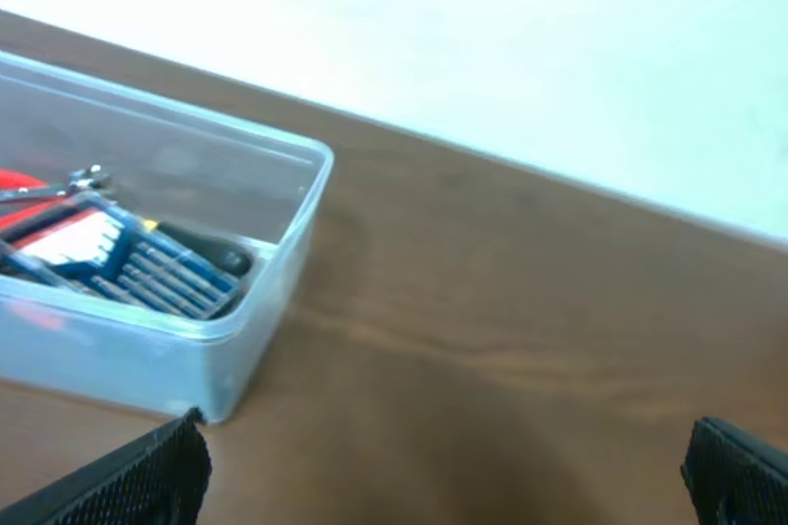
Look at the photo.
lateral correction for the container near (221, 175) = left
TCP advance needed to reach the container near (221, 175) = 290 millimeters
